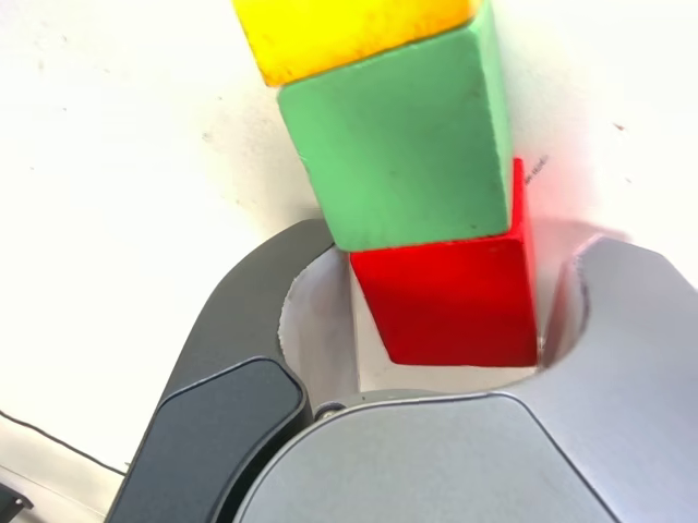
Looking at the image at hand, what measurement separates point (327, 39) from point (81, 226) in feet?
0.564

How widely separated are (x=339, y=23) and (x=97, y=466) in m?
0.492

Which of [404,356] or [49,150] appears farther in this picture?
[49,150]

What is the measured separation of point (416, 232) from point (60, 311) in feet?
0.810

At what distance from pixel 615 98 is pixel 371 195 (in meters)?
0.067

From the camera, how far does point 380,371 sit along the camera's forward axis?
0.611 ft

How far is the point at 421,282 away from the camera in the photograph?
10.0 centimetres

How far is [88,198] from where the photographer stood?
0.598 feet

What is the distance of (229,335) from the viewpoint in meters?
0.081

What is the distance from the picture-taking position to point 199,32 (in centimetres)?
12.3

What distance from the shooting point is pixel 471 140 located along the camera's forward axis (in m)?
0.078

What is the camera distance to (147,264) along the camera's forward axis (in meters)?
0.197

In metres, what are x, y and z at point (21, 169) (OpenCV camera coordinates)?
(-0.142, -0.041, 0.185)

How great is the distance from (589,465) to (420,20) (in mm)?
68

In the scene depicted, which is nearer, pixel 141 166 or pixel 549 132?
pixel 549 132

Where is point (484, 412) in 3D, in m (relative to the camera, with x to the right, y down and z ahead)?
(0.019, 0.021, 0.058)

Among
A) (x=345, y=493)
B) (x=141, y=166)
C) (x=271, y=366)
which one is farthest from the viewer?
(x=141, y=166)

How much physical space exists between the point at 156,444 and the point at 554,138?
0.114 metres

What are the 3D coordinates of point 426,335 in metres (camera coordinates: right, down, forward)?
(0.021, 0.019, 0.111)

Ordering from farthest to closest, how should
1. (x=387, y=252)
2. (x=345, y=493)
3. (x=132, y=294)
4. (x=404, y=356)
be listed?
(x=132, y=294), (x=404, y=356), (x=387, y=252), (x=345, y=493)

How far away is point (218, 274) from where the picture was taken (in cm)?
18.6

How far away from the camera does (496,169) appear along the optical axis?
0.080 m

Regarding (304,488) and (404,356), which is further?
(404,356)
